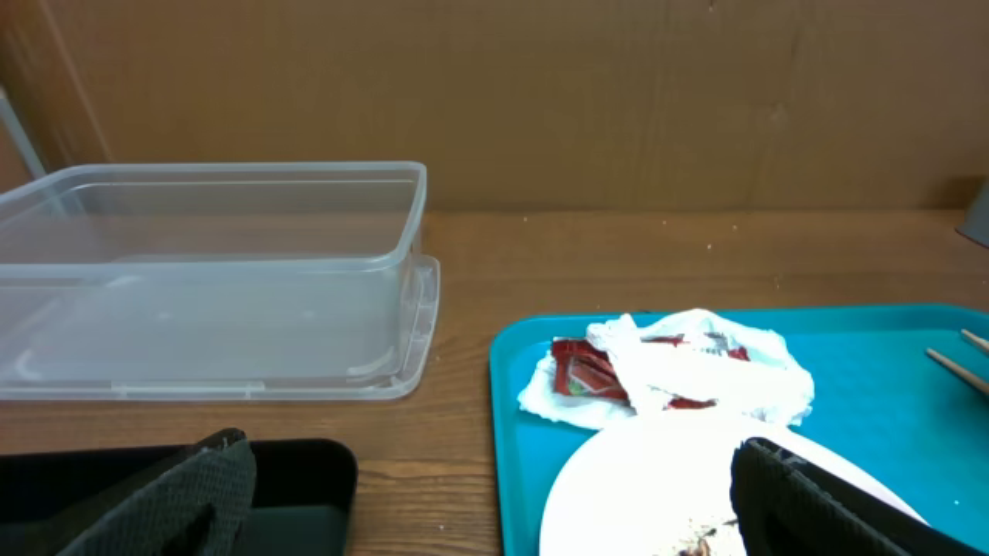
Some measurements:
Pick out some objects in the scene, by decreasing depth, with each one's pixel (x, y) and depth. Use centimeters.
blue tray: [887, 408]; 32.7 cm
crumpled white napkin: [663, 360]; 32.2 cm
red plastic wrapper: [583, 369]; 31.5 cm
clear plastic container: [175, 281]; 29.6 cm
black tray: [305, 490]; 26.5 cm
white plate: [615, 494]; 25.1 cm

